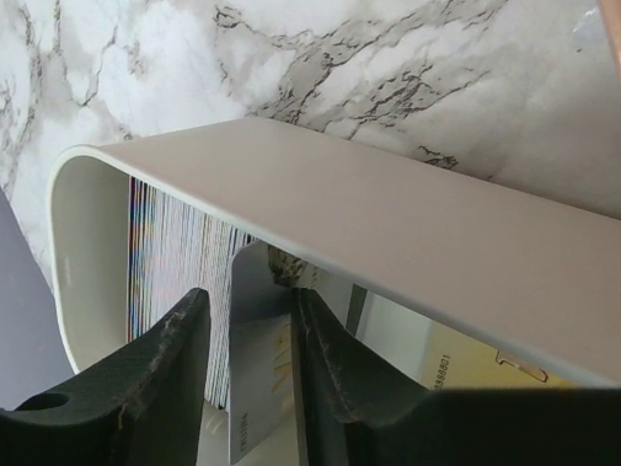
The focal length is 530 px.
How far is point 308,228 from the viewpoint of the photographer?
11.9cm

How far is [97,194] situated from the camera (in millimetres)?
173

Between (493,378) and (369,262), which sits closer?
(369,262)

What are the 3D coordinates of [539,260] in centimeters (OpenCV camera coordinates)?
(5.0, 0.6, 11.9)

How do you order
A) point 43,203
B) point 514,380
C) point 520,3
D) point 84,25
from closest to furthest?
point 520,3 < point 514,380 < point 84,25 < point 43,203

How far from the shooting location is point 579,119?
14.4 cm

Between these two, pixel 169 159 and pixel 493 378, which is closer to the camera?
pixel 169 159

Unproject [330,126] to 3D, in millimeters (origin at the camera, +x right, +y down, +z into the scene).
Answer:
(7, -38, 190)

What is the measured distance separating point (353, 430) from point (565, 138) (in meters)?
0.128

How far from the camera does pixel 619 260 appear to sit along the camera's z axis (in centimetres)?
12.3

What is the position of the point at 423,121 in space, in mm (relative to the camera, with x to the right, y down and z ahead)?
(35, -35, 169)

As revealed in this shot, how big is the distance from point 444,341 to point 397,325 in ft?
0.054

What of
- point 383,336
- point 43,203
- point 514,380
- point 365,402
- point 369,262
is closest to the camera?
point 365,402

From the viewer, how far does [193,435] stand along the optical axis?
0.109 meters

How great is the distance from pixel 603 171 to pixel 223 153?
0.342ft

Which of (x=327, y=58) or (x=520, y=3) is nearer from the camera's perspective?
(x=520, y=3)

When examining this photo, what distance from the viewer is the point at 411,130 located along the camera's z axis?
172 millimetres

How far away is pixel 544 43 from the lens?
0.143 m

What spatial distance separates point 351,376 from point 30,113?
0.995 feet

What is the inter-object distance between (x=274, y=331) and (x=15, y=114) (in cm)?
26.6

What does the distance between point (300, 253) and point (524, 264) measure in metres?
0.048

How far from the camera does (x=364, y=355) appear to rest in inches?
3.76

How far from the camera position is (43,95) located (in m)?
0.297
